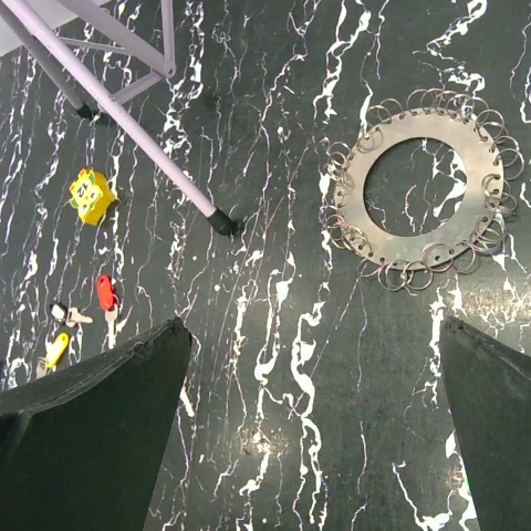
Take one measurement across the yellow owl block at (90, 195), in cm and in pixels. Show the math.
True size ≈ 5.7 cm
Edge pixels: (78, 211), (105, 176)
Size in pixels = √((105 - 78)² + (211 - 176)²) = 44 px
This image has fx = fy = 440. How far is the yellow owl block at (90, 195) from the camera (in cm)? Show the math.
Distance from the camera = focal length × true size / size in pixels = 440 × 5.7 / 44 = 57.0 cm
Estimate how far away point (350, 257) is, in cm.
37.8
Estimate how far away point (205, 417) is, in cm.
42.3
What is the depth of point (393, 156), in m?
0.38
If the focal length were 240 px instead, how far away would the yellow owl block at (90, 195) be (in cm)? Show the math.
Distance from the camera = focal length × true size / size in pixels = 240 × 5.7 / 44 = 31.1 cm
